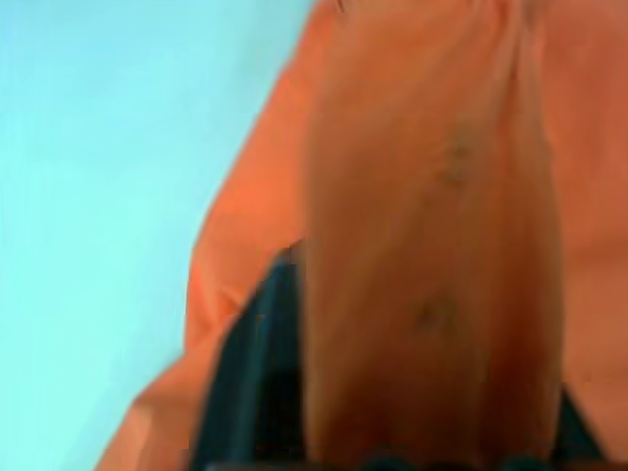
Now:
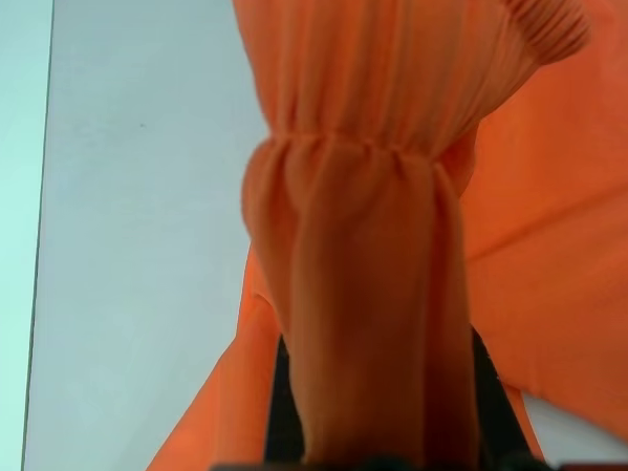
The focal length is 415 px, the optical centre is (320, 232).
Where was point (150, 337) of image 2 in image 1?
[89, 176]
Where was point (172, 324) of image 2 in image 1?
[110, 164]
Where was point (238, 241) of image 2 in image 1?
[174, 87]
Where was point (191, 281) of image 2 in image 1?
[128, 125]
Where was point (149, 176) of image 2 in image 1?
[90, 31]
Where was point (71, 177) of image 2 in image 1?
[12, 34]
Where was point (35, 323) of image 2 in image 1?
out of view
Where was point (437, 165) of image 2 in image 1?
moved
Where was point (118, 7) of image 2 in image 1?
out of view
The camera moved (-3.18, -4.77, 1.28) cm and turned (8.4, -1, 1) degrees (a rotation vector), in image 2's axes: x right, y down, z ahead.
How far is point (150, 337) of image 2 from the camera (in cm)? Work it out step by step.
In image 1: (89, 176)
Lens distortion: small
Without the rotation = (89, 176) rotated by (-8.4, 1, -1) degrees = (100, 241)
Shift in y = 241 − 337 = -96 px
Pixels from centre = 241 − 232 = 9 px
Depth = (focal length × move down − pixels from centre × move ahead) / shift = (415 × (-4.77) − 9 × 1.28) / (-96) = (-1979.55 − 11.52) / (-96) = -1991.07 / (-96) = 20.7 cm
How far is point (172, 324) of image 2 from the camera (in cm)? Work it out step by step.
In image 1: (110, 164)
Lens distortion: small
Without the rotation = (110, 164) rotated by (-8.4, 1, -1) degrees = (121, 229)
Shift in y = 229 − 324 = -95 px
Pixels from centre = 229 − 232 = -3 px
Depth = (focal length × move down − pixels from centre × move ahead) / shift = (415 × (-4.77) − (-3) × 1.28) / (-95) = (-1979.55 − (-3.84)) / (-95) = -1975.71 / (-95) = 20.8 cm
